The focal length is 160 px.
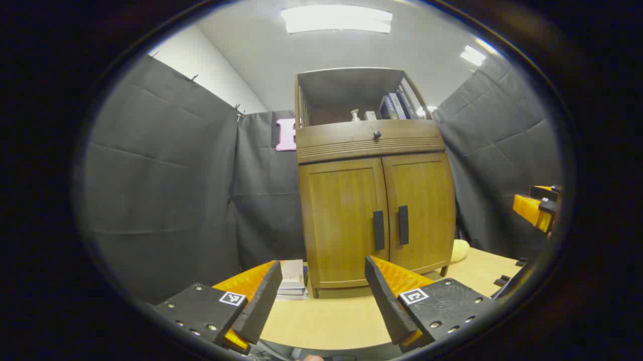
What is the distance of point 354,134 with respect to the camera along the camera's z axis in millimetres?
523

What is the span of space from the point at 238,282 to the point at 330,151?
49.3 centimetres

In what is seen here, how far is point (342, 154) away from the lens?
1.695ft

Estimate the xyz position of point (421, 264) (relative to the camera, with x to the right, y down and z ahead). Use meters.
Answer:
(0.341, 0.312, 0.397)

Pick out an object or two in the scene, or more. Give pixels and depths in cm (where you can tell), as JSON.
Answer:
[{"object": "light wooden table", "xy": [326, 321]}, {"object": "brown wooden shoe cabinet", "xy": [374, 200], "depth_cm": 49.0}, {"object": "black knob", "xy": [377, 134], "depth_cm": 49.8}]

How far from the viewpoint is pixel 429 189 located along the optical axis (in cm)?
44.5

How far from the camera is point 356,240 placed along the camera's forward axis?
1.578 ft

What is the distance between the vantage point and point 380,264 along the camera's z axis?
11.5 centimetres

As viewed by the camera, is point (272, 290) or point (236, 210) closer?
point (272, 290)

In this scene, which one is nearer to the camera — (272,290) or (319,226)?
(272,290)

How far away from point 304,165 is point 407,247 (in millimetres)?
466

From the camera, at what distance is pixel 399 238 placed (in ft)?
1.444

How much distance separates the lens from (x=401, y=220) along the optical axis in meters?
0.441

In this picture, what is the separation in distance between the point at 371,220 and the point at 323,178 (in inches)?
8.72

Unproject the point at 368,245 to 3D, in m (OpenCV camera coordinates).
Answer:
(0.156, 0.232, 0.473)

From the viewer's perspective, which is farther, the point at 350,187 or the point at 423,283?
the point at 350,187

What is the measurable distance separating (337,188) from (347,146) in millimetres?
163

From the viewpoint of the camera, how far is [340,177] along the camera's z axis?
515 millimetres
